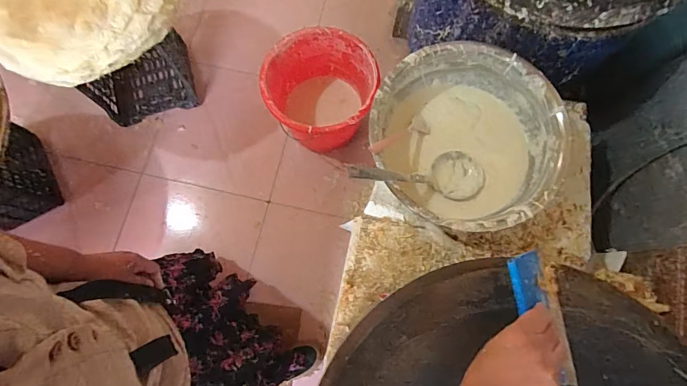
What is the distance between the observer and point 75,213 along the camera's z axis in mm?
1356

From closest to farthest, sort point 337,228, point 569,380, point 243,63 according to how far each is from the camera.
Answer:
point 569,380 → point 337,228 → point 243,63

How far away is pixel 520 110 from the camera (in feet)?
2.758

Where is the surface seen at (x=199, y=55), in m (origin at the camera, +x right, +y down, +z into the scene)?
(-0.582, -0.556, 1.533)

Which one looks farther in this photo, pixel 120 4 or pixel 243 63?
pixel 243 63

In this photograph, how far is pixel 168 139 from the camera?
1456mm

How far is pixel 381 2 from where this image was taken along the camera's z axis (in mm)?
1617

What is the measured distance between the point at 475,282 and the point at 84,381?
43.0cm

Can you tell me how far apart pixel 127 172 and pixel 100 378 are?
4.303ft

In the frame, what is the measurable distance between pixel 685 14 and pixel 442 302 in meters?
0.917

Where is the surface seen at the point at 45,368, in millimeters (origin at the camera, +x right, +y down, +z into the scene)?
(-178, 105, 227)

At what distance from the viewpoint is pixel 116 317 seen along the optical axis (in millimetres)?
496

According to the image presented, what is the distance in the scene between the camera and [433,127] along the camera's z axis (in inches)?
35.07

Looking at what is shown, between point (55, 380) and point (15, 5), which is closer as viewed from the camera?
point (55, 380)

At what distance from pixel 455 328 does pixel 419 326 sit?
0.045m

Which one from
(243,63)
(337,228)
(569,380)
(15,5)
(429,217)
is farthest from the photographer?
(243,63)

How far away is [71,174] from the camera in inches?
54.51

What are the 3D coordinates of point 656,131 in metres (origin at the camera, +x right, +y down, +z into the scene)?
(0.727, -0.144, 0.884)

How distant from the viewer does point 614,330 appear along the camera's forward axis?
1.619 ft

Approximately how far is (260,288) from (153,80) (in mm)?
924

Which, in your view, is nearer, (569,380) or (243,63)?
(569,380)

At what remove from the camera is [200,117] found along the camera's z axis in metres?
1.483

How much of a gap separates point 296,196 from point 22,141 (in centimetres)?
99.3
